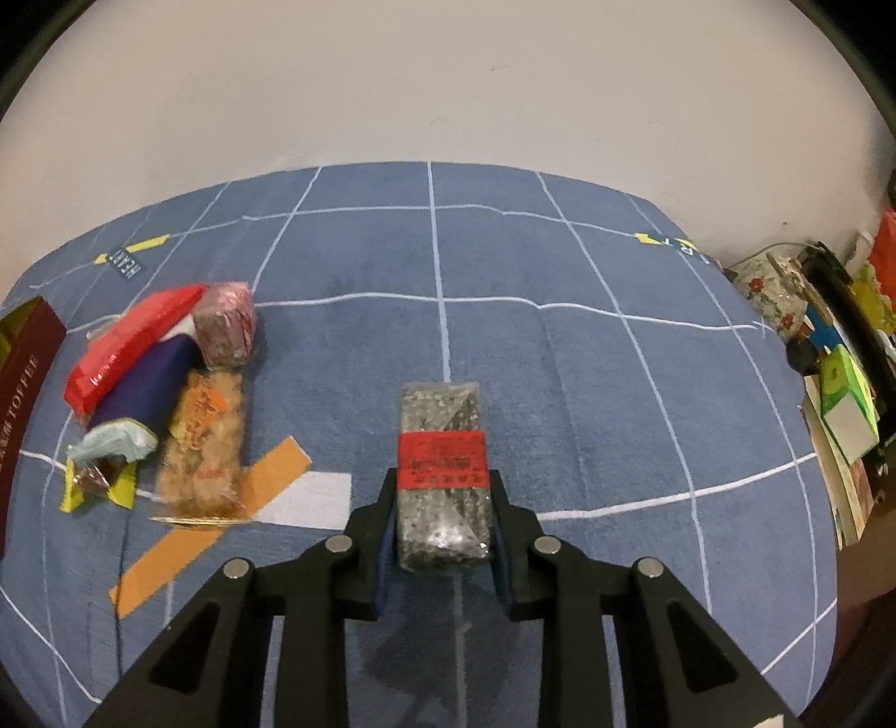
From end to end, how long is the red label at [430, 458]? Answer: ~2.6 cm.
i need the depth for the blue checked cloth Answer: ~16.8 cm.
